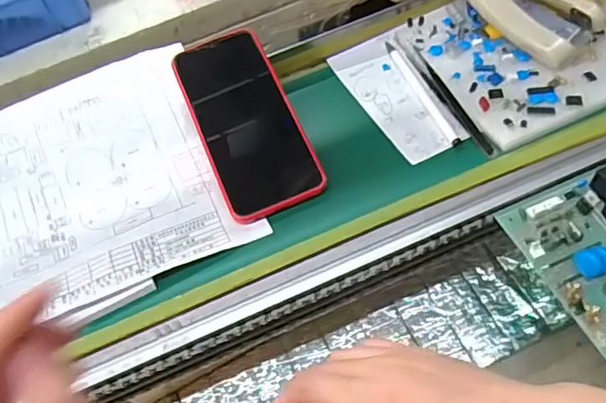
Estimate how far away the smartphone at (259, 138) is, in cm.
43.7
